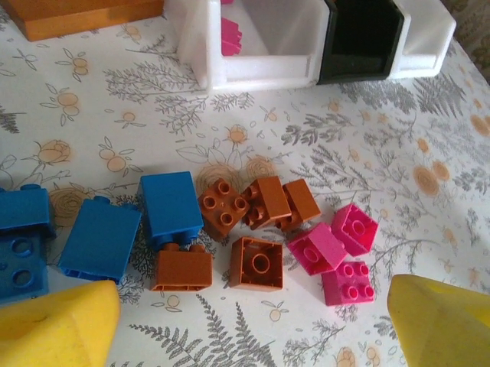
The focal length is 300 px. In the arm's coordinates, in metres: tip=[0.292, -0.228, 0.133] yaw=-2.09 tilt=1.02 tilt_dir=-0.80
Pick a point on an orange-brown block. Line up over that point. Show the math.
Orange-brown block: pixel (256, 264)
Going straight down, the gripper lands at: (177, 320)
Gap right in the image ≈ 0.047 m
Gap up in the image ≈ 0.036 m
Image right, in the arm's axes = (cos(yaw), sin(yaw)) = (cos(-2.09), sin(-2.09)) = (-0.496, -0.868)
Image up, in the arm's axes = (-sin(yaw), cos(yaw)) = (0.868, -0.496)
Move = gap right × image right + gap up × image up = 0.047 × (-0.496, -0.868) + 0.036 × (0.868, -0.496) = (0.008, -0.059) m
New position = tip + move = (0.292, -0.228) + (0.008, -0.059) = (0.300, -0.287) m
Distance to move = √(0.008² + (-0.059)²) = 0.060 m
Lined up already (within 0.02 m)? 0.060 ≥ 0.02, so no
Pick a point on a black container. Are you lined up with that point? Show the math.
Black container: pixel (364, 27)
Going straight down, the gripper lands at: (177, 320)
Gap right in the image ≈ 0.178 m
Gap up in the image ≈ 0.323 m
Image right, in the arm's axes = (cos(yaw), sin(yaw)) = (cos(-2.09), sin(-2.09)) = (-0.496, -0.868)
Image up, in the arm's axes = (-sin(yaw), cos(yaw)) = (0.868, -0.496)
Move = gap right × image right + gap up × image up = 0.178 × (-0.496, -0.868) + 0.323 × (0.868, -0.496) = (0.192, -0.315) m
New position = tip + move = (0.292, -0.228) + (0.192, -0.315) = (0.484, -0.543) m
Distance to move = √(0.192² + (-0.315)²) = 0.369 m
Lined up (within 0.02 m)? 0.369 ≥ 0.02, so no
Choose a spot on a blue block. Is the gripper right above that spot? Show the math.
Blue block: pixel (96, 254)
Going straight down, the gripper lands at: (177, 320)
Gap right in the image ≈ -0.053 m
Gap up in the image ≈ 0.028 m
Image right, in the arm's axes = (cos(yaw), sin(yaw)) = (cos(-2.09), sin(-2.09)) = (-0.496, -0.868)
Image up, in the arm's axes = (-sin(yaw), cos(yaw)) = (0.868, -0.496)
Move = gap right × image right + gap up × image up = -0.053 × (-0.496, -0.868) + 0.028 × (0.868, -0.496) = (0.051, 0.032) m
New position = tip + move = (0.292, -0.228) + (0.051, 0.032) = (0.343, -0.196) m
Distance to move = √(0.051² + 0.032²) = 0.060 m
Lined up (within 0.02 m)? 0.060 ≥ 0.02, so no
